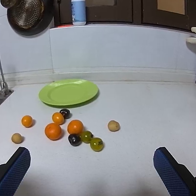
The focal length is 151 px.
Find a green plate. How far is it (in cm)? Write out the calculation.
Location: (68, 92)
Opposite edges: (38, 96), (99, 89)
Size in pixels = √((99 − 38)² + (96 − 89)²) = 61 px
True size ≈ 22.0 cm
Distance from the camera = focal length × true size / size in pixels = 151 × 22.0 / 61 = 54.5 cm
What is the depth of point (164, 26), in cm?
59.7
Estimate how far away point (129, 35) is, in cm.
57.6
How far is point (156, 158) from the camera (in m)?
0.10
